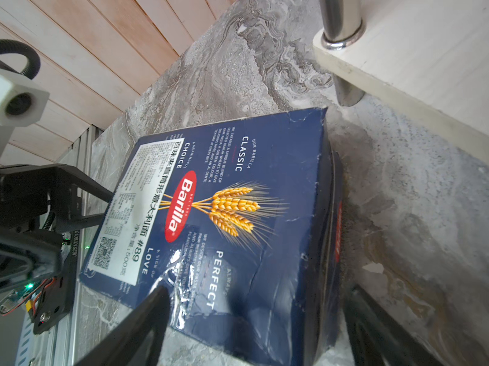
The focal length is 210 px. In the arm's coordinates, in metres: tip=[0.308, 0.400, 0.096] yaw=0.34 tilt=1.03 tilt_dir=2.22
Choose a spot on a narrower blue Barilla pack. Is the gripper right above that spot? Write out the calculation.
Narrower blue Barilla pack: at (221, 225)
Where the gripper would land: (262, 297)
Gap right in the picture ≈ -0.027 m
Gap up in the picture ≈ 0.037 m
Picture right, in the arm's axes = (cos(yaw), sin(yaw)) = (cos(0.34), sin(0.34)) = (0.943, 0.333)
Picture up, in the arm's axes = (-sin(yaw), cos(yaw)) = (-0.333, 0.943)
Move = gap right × picture right + gap up × picture up = -0.027 × (0.943, 0.333) + 0.037 × (-0.333, 0.943) = (-0.038, 0.026) m
New position = tip + move = (0.308, 0.400) + (-0.038, 0.026) = (0.270, 0.426) m
Length of the move = √((-0.038)² + 0.026²) = 0.046 m
Lined up (within 0.02 m)? 0.046 ≥ 0.02, so no
